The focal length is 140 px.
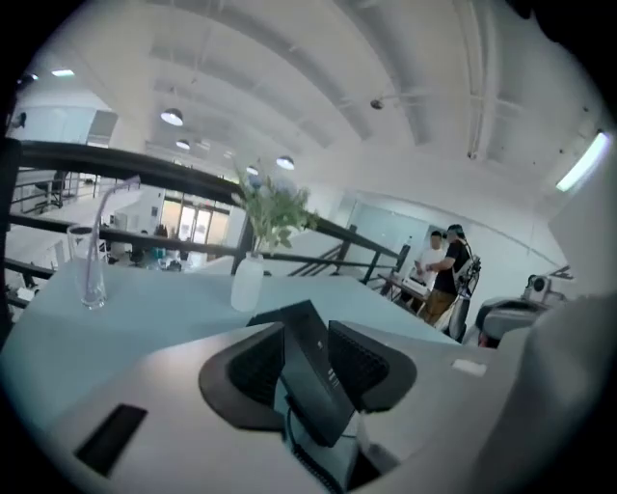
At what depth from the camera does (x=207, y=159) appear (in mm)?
4685

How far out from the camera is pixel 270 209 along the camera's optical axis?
0.941ft

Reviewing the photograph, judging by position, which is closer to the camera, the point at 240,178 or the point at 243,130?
the point at 240,178

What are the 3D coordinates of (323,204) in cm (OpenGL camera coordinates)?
(48.4, 139.9, -465.3)

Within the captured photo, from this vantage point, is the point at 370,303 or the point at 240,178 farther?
the point at 370,303

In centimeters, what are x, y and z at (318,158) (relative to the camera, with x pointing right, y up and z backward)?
(34.6, 307.2, -462.3)

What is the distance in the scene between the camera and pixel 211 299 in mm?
290

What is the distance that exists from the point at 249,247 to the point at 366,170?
12.880 ft

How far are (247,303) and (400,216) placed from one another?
5.15m

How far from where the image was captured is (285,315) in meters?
0.21

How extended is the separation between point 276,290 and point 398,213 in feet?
16.47

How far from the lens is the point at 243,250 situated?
1.674ft

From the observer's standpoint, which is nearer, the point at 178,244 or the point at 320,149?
the point at 178,244

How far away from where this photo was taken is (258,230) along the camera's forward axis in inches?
12.03

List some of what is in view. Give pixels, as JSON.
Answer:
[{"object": "black handset", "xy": [313, 381]}]

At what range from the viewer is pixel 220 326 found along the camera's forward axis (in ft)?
0.76

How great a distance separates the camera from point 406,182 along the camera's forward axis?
8.977 ft

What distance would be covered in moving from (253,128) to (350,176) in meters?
3.78
